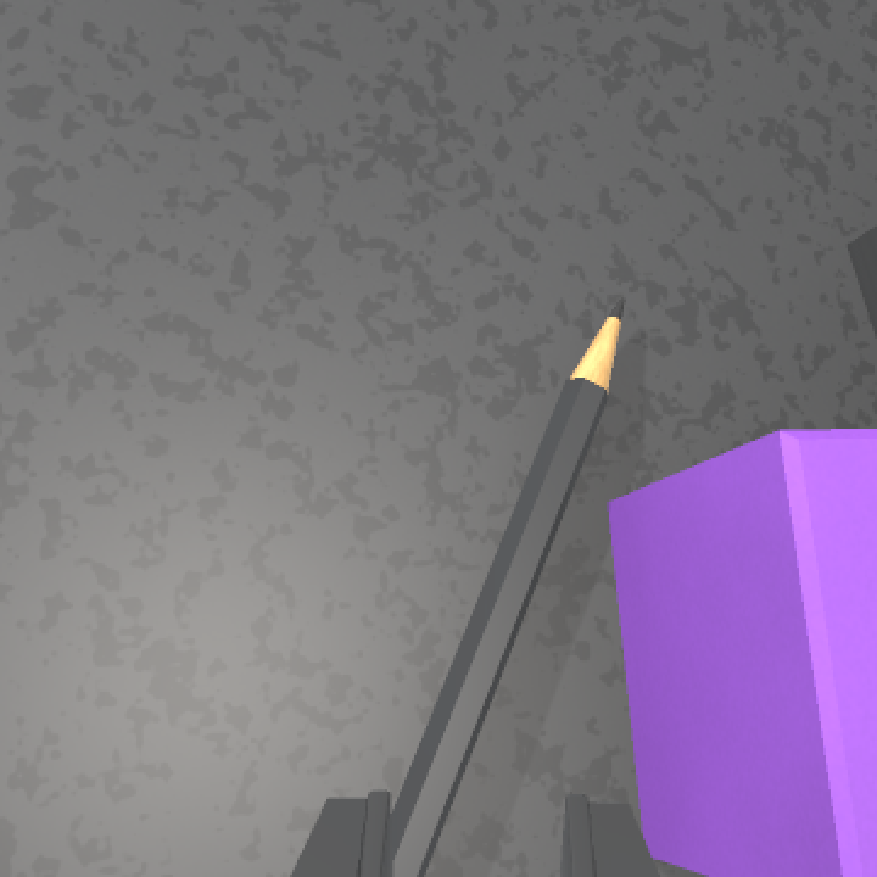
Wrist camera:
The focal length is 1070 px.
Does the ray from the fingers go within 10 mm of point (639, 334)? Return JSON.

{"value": false}

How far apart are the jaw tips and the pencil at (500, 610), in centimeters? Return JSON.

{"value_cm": 4.3}

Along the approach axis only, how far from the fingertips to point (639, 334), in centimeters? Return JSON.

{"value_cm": 8.3}

